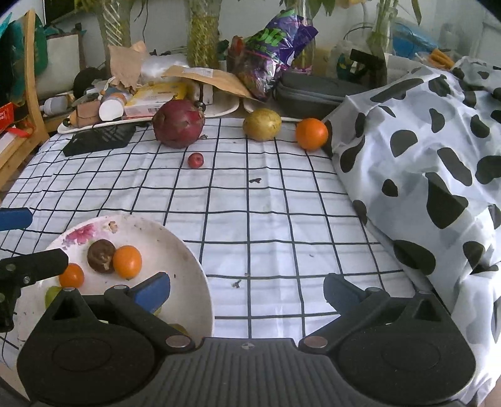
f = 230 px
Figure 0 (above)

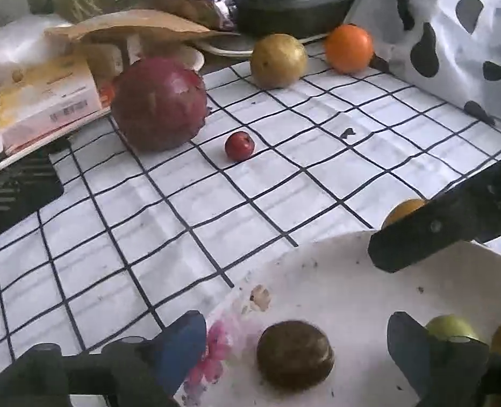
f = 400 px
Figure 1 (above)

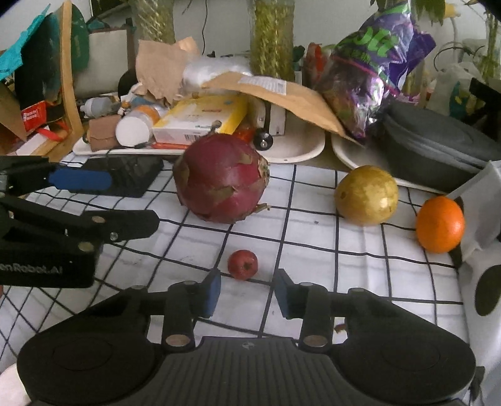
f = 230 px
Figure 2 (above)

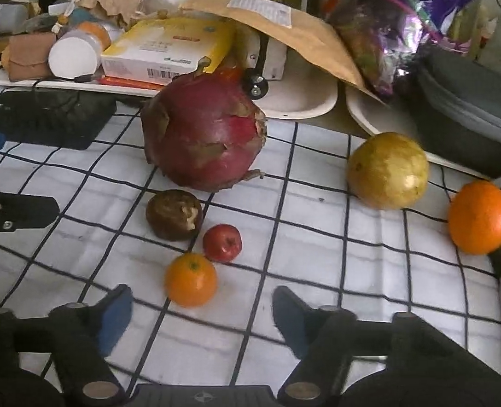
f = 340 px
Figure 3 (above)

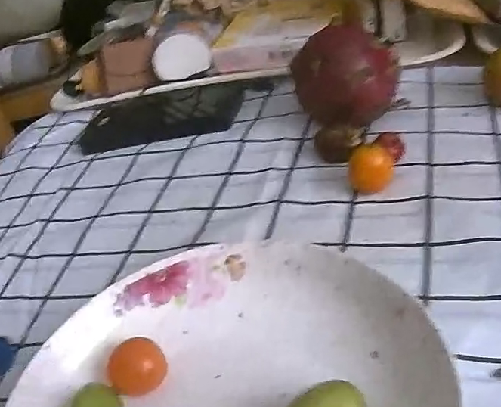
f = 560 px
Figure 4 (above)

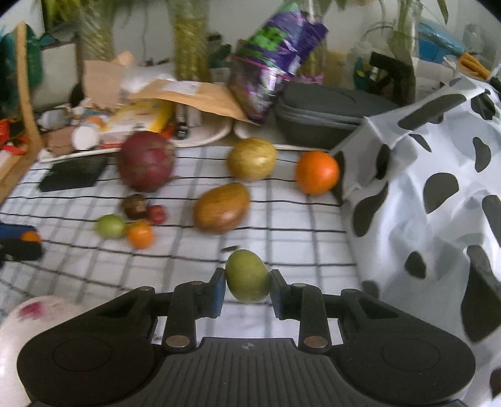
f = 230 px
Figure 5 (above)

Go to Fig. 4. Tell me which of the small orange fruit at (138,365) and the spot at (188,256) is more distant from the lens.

Between the small orange fruit at (138,365) and the spot at (188,256), the more distant from the lens is the spot at (188,256).

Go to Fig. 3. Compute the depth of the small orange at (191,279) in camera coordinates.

The range from the camera to the small orange at (191,279) is 0.163m.

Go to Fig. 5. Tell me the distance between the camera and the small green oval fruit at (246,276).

Along the camera's viewing axis, the small green oval fruit at (246,276) is 0.128m out.

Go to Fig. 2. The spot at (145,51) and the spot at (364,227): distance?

Measured point to point, the spot at (145,51) and the spot at (364,227) are 0.384m apart.

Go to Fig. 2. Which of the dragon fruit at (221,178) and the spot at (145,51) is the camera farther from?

Ranking the dragon fruit at (221,178) and the spot at (145,51) by depth, the farther comes out as the spot at (145,51).

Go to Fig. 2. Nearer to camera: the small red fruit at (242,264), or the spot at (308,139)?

The nearer to the camera, of the small red fruit at (242,264) and the spot at (308,139), is the small red fruit at (242,264).

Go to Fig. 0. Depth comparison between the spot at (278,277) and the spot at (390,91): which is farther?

Comparing how far the spot at (278,277) and the spot at (390,91) are from the camera, the farther is the spot at (390,91).

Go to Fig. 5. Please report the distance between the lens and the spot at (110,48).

Along the camera's viewing axis, the spot at (110,48) is 0.357m out.

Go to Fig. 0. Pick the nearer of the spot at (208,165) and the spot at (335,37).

Looking at the spot at (208,165) and the spot at (335,37), the camera sits closer to the spot at (208,165).

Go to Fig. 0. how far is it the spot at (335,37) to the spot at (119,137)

Measured point to point, the spot at (335,37) and the spot at (119,137) are 0.963m apart.

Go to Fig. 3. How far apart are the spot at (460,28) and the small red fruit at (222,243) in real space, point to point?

Between the spot at (460,28) and the small red fruit at (222,243), the distance is 0.391m.

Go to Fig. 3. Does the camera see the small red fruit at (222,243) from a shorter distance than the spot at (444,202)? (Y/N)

Y

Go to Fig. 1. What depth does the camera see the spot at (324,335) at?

The distance between the lens and the spot at (324,335) is 0.171m.

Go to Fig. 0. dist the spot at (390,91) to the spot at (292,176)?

The real-world distance between the spot at (390,91) and the spot at (292,176) is approximately 0.227m.

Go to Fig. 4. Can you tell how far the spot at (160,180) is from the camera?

The camera is separated from the spot at (160,180) by 0.422m.

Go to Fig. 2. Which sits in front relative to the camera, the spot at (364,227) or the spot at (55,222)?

Of the spot at (364,227) and the spot at (55,222), the camera is closer to the spot at (55,222).

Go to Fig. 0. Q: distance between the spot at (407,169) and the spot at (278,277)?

The spot at (407,169) and the spot at (278,277) are 0.225m apart.

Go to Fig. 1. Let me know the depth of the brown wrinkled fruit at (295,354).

Relative to the camera, the brown wrinkled fruit at (295,354) sits at a depth of 0.161m.

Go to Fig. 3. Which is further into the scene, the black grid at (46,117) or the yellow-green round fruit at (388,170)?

Checking the black grid at (46,117) against the yellow-green round fruit at (388,170), the farther from the camera turns out to be the black grid.

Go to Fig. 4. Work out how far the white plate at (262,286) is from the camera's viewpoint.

The estimated depth of the white plate at (262,286) from the camera is 0.277m.

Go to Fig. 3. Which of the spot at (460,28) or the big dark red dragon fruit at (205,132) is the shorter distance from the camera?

Between the spot at (460,28) and the big dark red dragon fruit at (205,132), the one that comes first in depth is the big dark red dragon fruit at (205,132).

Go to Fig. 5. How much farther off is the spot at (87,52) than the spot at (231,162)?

The depth of the spot at (87,52) exceeds that of the spot at (231,162) by 0.069m.

